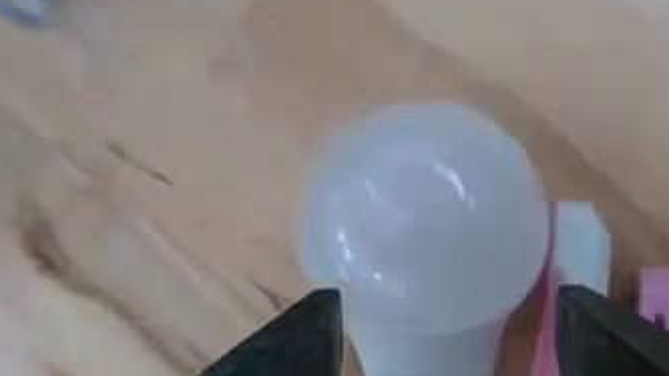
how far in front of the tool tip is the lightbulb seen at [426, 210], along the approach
Approximately 26 millimetres.
